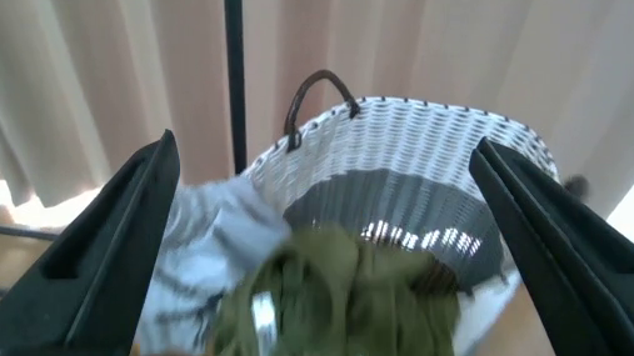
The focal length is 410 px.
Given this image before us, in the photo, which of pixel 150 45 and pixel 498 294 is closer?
pixel 498 294

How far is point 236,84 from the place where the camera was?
20.47 inches

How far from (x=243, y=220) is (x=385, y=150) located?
1.245 feet

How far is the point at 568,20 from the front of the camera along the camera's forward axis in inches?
25.22

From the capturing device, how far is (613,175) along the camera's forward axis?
0.845 metres

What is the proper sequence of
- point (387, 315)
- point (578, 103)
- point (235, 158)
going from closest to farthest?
point (387, 315) → point (235, 158) → point (578, 103)

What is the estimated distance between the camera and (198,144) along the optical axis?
0.849 m

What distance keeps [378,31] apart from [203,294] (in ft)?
1.615

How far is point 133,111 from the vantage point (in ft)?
2.650

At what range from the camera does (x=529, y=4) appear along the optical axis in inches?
24.62

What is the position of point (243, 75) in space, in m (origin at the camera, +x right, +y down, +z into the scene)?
(-0.093, -0.130, 0.513)

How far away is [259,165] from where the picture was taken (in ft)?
1.615

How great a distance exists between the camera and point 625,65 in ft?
2.263

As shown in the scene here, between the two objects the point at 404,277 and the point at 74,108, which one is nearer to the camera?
the point at 404,277

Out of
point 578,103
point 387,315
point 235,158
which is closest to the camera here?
point 387,315

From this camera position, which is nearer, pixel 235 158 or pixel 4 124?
pixel 235 158

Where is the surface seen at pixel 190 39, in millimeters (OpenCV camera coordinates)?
(-218, -241, 693)

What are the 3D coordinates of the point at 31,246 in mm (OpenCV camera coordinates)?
(-650, 157, 902)

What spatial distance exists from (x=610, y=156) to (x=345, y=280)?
2.485ft

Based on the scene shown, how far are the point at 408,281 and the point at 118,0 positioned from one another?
640mm

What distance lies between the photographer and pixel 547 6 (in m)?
0.628

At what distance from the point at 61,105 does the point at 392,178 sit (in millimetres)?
682

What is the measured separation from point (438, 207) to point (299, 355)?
50.9 cm
